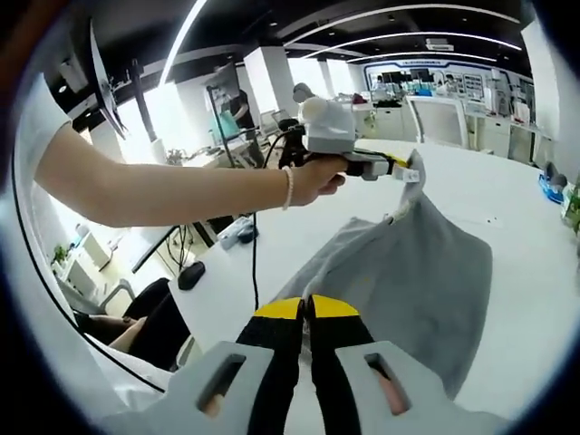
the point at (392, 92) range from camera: 4.2 metres
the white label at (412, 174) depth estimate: 0.3 metres
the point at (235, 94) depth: 1.4 metres
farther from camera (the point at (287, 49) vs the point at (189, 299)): The point at (287, 49)
